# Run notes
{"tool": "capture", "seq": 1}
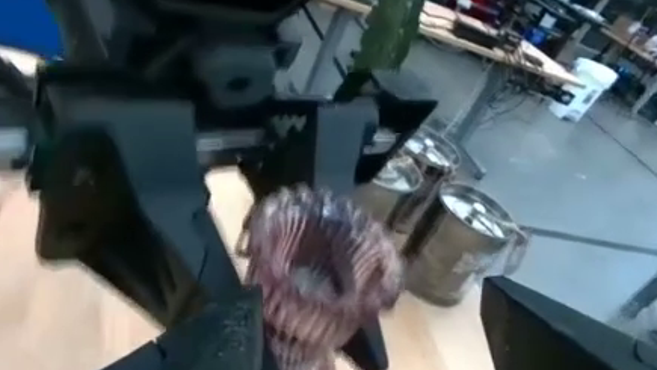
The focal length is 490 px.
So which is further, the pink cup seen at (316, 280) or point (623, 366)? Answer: That would be the pink cup seen at (316, 280).
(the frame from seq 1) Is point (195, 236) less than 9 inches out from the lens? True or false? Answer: true
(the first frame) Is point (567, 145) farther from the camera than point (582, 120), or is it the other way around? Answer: The more distant is point (582, 120).
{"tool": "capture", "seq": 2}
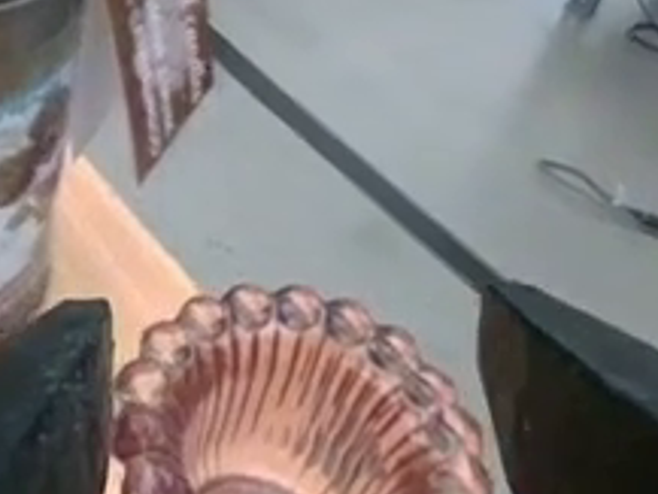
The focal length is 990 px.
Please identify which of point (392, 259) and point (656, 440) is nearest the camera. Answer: Point (656, 440) is the nearer one.
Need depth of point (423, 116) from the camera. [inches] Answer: Its depth is about 85.4 inches.
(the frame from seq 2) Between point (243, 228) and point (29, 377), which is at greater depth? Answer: Point (243, 228) is further away.
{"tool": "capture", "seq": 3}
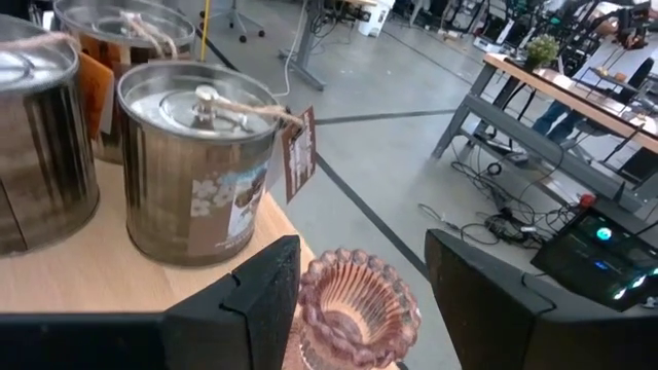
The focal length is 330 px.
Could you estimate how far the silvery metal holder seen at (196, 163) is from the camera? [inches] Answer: 5.7 inches or so.
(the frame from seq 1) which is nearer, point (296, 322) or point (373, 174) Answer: Should be point (296, 322).
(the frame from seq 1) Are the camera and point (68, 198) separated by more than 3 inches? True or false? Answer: true
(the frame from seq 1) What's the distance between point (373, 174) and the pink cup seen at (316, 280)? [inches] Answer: Close to 4.4 inches.
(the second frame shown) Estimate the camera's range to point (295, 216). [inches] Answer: It's 71.2 inches away.
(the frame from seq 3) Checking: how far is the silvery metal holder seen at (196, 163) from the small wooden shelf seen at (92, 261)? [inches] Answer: It comes to 3.5 inches.
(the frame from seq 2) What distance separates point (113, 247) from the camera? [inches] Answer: Somewhere near 9.3 inches.
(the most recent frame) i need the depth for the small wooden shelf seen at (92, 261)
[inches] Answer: Its depth is about 6.9 inches.
